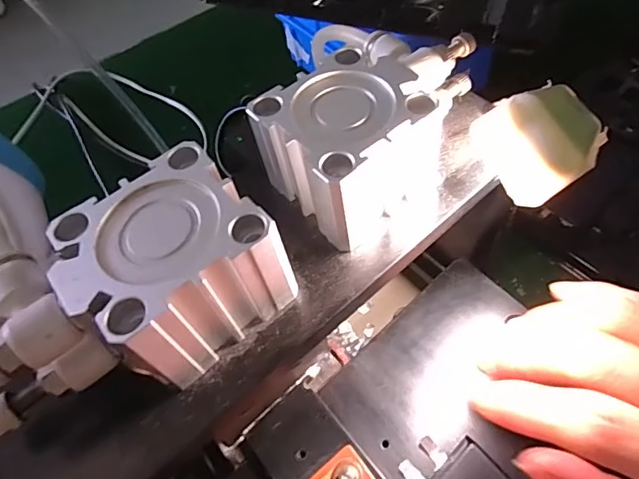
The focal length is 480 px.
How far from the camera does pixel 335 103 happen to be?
0.147m

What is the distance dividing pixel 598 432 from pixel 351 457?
0.100 m

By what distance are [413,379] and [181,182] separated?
0.493 ft

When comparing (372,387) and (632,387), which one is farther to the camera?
(372,387)

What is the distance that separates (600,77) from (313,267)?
45.6 cm

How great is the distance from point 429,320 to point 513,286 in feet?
0.451

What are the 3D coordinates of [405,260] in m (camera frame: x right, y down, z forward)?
(0.029, 0.006, 0.159)

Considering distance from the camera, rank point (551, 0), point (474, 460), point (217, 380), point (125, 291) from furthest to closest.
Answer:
point (551, 0), point (474, 460), point (217, 380), point (125, 291)

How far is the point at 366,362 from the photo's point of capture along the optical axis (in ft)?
0.790

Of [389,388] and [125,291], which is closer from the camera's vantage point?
[125,291]

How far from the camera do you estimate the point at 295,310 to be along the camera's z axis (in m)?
0.154

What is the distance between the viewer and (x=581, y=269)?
346 millimetres

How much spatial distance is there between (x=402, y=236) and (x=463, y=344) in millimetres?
98

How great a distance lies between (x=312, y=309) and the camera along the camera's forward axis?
0.502 ft

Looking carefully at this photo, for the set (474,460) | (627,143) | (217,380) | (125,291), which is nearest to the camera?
(125,291)

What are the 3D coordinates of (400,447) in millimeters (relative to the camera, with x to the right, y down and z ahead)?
(36, 89, 220)

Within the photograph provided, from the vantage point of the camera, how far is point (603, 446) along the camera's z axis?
0.473 ft

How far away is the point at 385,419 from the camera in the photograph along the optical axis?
0.745 feet

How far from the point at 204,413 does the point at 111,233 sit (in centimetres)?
5.5

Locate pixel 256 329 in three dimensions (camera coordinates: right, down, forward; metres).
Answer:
(-0.019, 0.026, 0.153)

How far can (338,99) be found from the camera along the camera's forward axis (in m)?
0.148

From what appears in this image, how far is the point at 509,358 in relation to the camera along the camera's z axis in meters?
0.188

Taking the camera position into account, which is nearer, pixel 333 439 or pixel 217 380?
pixel 217 380
